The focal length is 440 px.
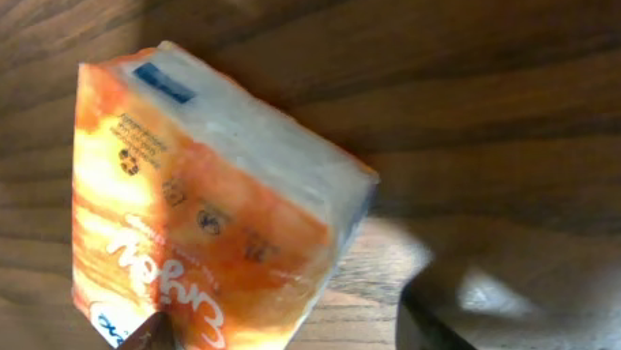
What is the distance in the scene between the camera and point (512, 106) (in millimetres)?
70

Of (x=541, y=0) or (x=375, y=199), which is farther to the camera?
(x=375, y=199)

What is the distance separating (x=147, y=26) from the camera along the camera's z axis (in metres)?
0.092

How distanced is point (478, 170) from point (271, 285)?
40mm

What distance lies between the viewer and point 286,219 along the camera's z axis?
0.070 metres

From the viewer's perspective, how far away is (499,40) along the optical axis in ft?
0.219

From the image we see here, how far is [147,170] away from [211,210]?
0.014 m

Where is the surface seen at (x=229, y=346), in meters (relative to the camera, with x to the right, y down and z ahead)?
(-0.016, 0.034, 0.085)

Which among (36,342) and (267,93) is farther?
(36,342)

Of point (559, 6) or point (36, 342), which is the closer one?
point (559, 6)

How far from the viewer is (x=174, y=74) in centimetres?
8.1

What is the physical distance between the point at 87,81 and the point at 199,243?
3.5cm

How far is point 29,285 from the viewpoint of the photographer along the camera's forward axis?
6.77 inches

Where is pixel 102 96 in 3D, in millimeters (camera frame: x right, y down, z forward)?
(-37, -14, 75)

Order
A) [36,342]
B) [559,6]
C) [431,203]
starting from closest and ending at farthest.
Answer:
[559,6] < [431,203] < [36,342]

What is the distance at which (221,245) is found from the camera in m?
0.075

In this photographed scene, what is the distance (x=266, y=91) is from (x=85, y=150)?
37 millimetres

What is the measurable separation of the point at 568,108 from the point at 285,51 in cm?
4.6

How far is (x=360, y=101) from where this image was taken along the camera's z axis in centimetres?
8.0

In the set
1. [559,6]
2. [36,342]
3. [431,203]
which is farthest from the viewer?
[36,342]

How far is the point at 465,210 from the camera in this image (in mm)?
81

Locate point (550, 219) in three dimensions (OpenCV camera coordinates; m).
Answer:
(0.039, 0.007, 0.075)
